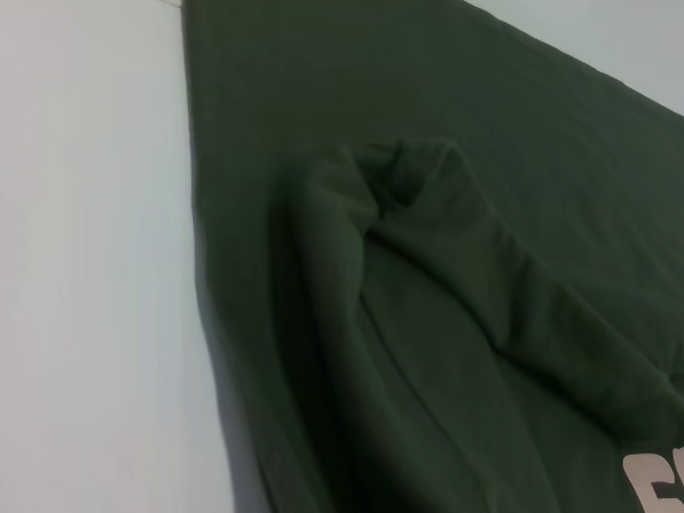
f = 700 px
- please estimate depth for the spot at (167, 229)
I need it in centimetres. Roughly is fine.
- about 23 cm
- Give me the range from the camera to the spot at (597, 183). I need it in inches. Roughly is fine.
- about 17 in
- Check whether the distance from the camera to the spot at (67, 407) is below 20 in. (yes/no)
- yes
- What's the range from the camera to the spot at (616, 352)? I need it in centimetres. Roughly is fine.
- about 32 cm
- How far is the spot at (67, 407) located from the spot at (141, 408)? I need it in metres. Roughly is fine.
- about 0.02 m
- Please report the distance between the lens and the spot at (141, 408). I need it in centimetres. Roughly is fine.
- about 19 cm
